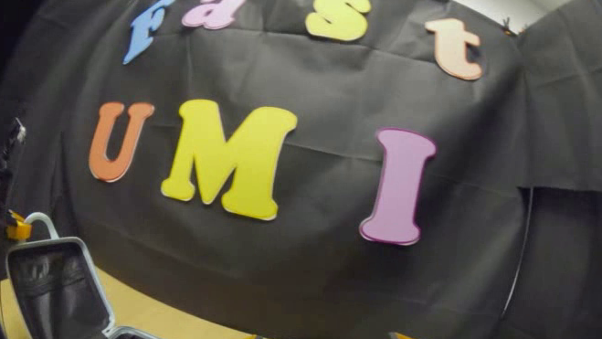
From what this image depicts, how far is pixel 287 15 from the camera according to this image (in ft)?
2.748

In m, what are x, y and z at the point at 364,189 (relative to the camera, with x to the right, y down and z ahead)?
(0.163, 0.054, 0.752)

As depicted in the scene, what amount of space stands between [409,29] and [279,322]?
1073 millimetres

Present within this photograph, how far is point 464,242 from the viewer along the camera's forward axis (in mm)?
721

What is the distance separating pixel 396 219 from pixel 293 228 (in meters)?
0.268

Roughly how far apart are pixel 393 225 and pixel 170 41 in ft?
3.032

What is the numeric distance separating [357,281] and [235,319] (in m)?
0.385

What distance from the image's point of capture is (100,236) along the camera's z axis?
2.723 feet

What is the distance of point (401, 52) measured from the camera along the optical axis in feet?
2.626

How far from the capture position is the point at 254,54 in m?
0.828

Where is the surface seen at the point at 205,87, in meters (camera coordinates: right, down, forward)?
(-0.273, -0.280, 0.814)

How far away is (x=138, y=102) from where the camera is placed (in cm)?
83.2

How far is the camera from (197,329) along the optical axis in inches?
27.40

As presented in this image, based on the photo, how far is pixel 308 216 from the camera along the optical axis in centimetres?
76.1

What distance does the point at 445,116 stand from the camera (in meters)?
0.756

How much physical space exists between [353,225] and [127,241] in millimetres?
686

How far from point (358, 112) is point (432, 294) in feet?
1.977

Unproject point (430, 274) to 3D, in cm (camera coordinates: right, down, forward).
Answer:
(35.4, 30.9, 71.2)
